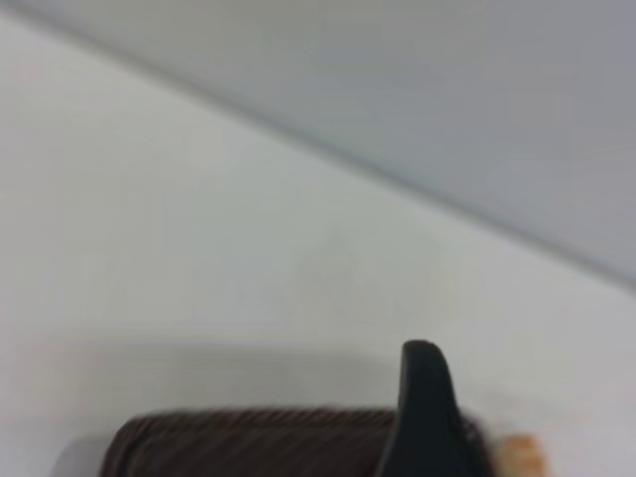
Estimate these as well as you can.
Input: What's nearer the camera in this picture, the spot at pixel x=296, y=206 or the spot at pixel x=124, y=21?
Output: spot at pixel x=124, y=21
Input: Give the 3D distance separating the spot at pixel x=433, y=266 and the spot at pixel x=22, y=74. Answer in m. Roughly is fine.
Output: 0.43
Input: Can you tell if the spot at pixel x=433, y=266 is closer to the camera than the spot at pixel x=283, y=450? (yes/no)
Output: No.
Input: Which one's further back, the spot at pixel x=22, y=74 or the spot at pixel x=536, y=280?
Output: spot at pixel x=536, y=280
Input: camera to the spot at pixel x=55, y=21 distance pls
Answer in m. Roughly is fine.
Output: 0.52
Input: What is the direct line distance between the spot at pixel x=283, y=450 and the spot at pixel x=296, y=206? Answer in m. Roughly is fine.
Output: 0.27
